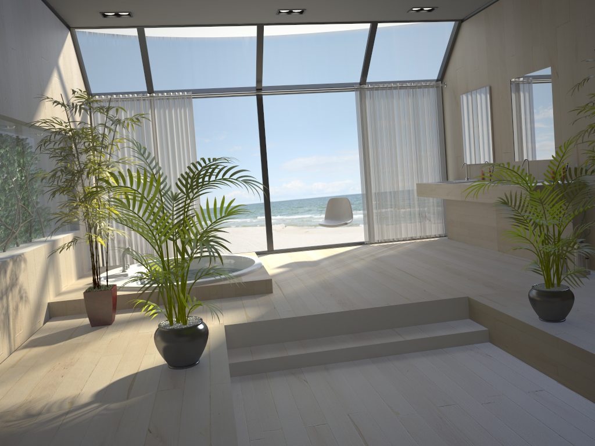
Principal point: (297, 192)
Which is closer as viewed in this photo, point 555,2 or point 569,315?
point 569,315

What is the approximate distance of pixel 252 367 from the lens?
3349 millimetres

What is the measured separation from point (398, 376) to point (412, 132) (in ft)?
13.9

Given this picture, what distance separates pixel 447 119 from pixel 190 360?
520cm

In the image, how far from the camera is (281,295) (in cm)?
435

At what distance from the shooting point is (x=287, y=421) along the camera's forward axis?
8.80 ft

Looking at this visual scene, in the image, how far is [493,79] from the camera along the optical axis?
5.76 m

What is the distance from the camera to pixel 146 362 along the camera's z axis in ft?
9.72

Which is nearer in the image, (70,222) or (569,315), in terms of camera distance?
(569,315)

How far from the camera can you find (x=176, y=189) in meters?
6.32

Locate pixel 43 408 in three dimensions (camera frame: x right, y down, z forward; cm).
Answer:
(-120, 102, 243)

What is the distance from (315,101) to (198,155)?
4.20 m

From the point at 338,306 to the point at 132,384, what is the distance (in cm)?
169

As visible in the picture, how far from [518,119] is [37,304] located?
479 centimetres

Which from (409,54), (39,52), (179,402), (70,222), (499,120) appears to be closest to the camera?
(179,402)

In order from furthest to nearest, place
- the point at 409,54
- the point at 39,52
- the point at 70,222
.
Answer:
the point at 409,54 > the point at 39,52 > the point at 70,222

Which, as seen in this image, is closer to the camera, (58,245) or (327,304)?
(327,304)

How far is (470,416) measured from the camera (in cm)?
260

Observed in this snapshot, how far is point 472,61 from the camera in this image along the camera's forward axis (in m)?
6.17

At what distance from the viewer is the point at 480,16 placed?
5.90 meters

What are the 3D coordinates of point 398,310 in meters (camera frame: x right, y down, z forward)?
(0.75, 0.88, 3.80)

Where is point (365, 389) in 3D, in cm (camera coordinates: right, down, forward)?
(40, 115, 300)

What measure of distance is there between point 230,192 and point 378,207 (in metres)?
10.5
